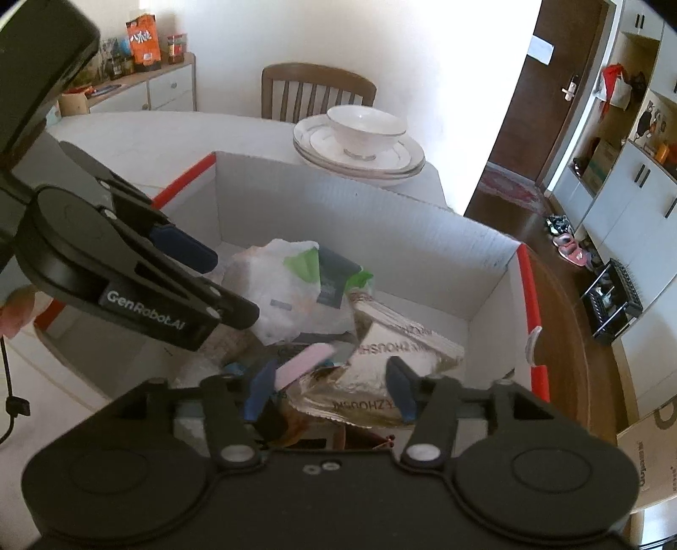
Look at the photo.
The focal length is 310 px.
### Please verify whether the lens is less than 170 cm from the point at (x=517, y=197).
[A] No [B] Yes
A

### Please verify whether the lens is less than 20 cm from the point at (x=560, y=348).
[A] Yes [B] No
B

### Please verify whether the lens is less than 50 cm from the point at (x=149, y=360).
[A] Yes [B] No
A

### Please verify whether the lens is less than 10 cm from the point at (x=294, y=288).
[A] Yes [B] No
B

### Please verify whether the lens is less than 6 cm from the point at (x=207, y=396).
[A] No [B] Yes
A

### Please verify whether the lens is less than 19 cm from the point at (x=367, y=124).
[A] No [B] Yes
A

